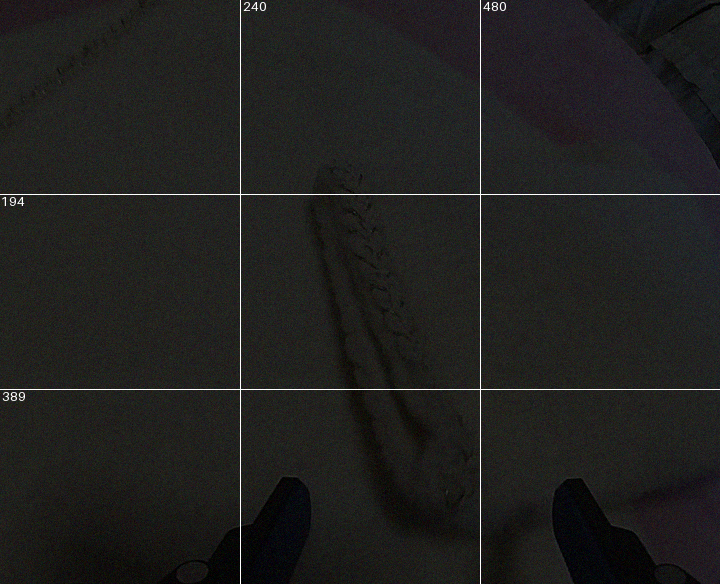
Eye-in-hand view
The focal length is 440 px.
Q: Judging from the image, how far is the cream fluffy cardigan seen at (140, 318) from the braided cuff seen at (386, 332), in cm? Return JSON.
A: {"estimate_cm": 8.2}
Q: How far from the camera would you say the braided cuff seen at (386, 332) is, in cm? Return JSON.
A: {"estimate_cm": 14.6}
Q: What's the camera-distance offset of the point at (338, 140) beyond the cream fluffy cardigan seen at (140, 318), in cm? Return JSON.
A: {"estimate_cm": 7.4}
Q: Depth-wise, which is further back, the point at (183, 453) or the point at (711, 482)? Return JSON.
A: {"estimate": "point at (711, 482)"}
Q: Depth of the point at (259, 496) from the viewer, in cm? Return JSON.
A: {"estimate_cm": 12.6}
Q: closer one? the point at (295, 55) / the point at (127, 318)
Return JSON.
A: {"estimate": "point at (127, 318)"}
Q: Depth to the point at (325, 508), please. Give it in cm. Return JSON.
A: {"estimate_cm": 13.1}
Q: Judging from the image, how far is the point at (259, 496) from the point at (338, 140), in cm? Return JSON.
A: {"estimate_cm": 15.9}
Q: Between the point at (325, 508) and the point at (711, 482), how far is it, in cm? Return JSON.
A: {"estimate_cm": 27.5}
